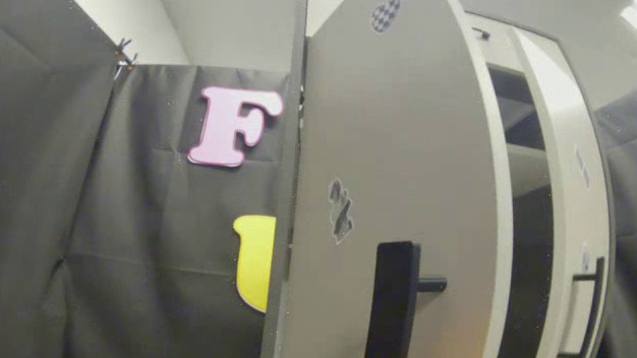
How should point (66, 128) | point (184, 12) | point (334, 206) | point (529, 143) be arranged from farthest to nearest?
point (184, 12), point (66, 128), point (529, 143), point (334, 206)

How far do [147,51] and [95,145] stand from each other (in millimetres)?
1473

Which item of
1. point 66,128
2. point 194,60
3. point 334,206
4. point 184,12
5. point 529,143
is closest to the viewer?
point 334,206

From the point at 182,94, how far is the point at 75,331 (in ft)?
3.52

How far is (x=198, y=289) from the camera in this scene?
0.92 metres

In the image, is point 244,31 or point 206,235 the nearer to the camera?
point 206,235

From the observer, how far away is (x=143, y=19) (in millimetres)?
1891

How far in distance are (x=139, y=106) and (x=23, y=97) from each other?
49.5cm

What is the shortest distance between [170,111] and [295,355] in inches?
43.76

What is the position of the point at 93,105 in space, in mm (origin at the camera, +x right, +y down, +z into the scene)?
(-826, -343, 984)

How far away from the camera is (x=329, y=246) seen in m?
0.31

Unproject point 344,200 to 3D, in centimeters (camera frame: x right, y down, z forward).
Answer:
(2.4, 2.2, 29.8)

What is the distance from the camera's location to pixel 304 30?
1.668 feet

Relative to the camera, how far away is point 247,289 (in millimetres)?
952

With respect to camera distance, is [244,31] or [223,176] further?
[244,31]

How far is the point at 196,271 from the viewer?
940mm

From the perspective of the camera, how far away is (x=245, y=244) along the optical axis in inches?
39.62

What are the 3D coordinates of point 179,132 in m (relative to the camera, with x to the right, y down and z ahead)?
(-0.503, -0.203, 1.109)

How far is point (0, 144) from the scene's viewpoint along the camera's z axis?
21.81 inches

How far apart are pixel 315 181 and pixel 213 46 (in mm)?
3032

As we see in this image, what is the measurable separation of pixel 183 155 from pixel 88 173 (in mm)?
363

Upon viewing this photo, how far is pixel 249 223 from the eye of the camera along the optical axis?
1.04 metres

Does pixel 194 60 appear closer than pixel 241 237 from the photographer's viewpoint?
No
